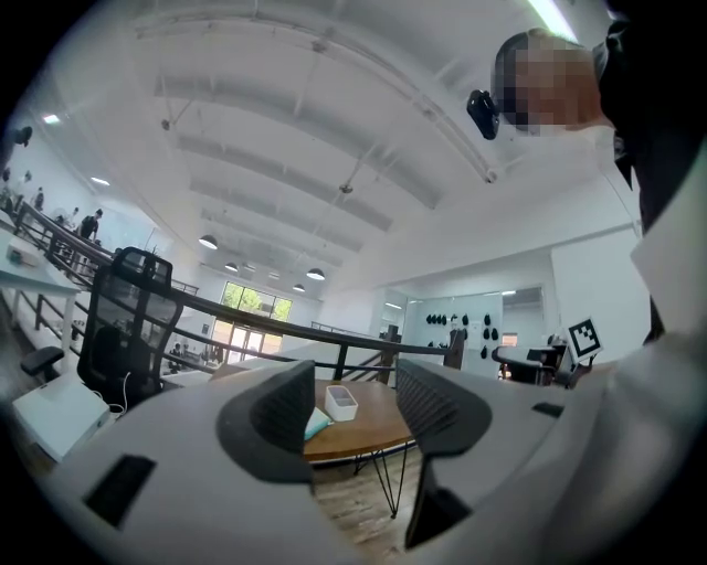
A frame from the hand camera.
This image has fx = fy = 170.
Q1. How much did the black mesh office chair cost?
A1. The photo can't tell us what the chair cost.

Q2. Quick one: pixel x=254, y=169 or the point seen at x=318, y=423, which is farther out from the camera?
A2. pixel x=254, y=169

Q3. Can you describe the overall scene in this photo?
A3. A fisheye view shows a bright, white-walled workspace with a high curved ceiling, hanging lamps and a dark railing. Gripper jaws fill the foreground, with a small wooden table beyond them and a black mesh office chair to the left. A person in dark clothing leans in at the upper right, and other people can be seen far off on the left.

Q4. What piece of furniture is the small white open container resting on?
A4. The white container is on a wooden table.

Q5. Of pixel x=292, y=157 and pixel x=397, y=255, which lies nearer to the camera?
A5. pixel x=292, y=157

